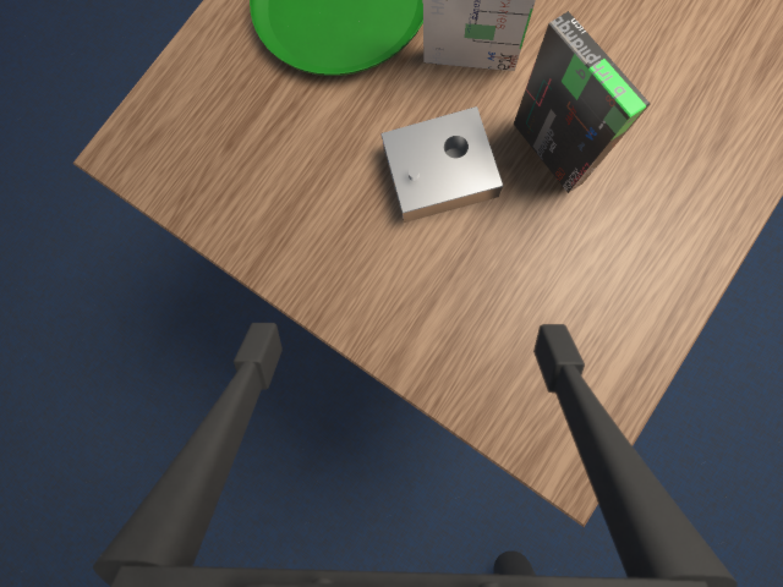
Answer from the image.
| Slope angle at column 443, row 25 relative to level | 90 deg |
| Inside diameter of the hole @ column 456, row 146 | 2.1cm |
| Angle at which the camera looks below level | 79 deg |
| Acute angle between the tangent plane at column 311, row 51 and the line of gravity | 90 deg |
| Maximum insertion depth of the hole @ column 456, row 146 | 2.1cm |
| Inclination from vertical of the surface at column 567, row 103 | 0 deg |
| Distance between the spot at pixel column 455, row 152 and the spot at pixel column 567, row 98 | 10.7cm |
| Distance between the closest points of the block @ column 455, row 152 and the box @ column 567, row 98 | 3.3cm |
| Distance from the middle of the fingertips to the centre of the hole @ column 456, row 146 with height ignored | 17.7cm |
